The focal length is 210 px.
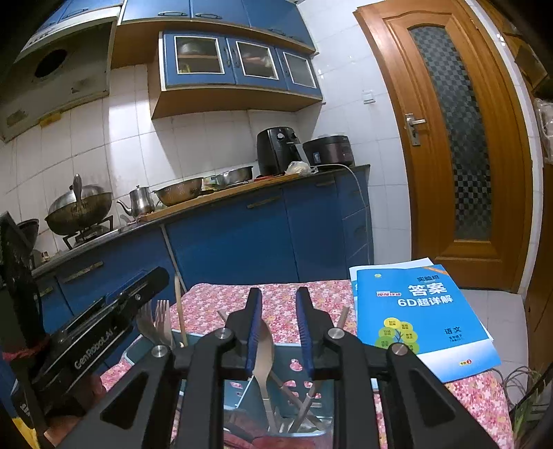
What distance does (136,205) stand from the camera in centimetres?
80.6

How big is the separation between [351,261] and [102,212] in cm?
127.6

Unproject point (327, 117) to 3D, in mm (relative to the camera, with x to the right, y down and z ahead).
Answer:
(359, -880, 1305)

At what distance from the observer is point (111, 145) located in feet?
2.408

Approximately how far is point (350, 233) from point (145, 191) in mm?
1099

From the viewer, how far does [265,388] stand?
136 millimetres

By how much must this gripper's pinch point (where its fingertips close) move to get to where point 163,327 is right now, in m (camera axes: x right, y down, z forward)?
(-0.118, 0.053, 0.054)

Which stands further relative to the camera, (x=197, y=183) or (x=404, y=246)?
(x=404, y=246)

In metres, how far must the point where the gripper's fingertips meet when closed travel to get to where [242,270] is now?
0.619

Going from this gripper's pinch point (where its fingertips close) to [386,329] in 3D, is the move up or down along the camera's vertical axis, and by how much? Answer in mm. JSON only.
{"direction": "down", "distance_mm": 81}

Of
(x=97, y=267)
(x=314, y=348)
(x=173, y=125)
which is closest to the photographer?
(x=314, y=348)

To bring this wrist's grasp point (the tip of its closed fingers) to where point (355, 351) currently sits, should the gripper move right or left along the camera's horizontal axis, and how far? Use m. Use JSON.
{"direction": "right", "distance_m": 0.026}

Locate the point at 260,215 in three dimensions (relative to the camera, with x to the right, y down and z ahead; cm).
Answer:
(-6.0, -8.9, 76.0)

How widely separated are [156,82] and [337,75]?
1142 millimetres

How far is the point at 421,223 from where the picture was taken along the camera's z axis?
3.276ft

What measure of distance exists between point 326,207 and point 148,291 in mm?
955

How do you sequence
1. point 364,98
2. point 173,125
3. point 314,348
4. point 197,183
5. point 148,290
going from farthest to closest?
point 364,98 → point 173,125 → point 197,183 → point 148,290 → point 314,348

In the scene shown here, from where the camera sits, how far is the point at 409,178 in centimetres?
102.2

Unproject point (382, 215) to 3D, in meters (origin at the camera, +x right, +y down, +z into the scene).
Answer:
(0.701, -0.170, 1.293)

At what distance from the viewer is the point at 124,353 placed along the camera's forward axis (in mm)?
146

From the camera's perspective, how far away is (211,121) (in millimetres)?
1075

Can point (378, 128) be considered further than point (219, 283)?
Yes

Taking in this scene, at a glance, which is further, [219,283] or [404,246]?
[404,246]

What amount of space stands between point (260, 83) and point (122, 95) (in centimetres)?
77.1

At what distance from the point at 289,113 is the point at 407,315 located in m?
1.623

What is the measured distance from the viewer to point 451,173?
79.1 cm

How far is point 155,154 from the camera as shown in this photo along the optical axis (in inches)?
35.48
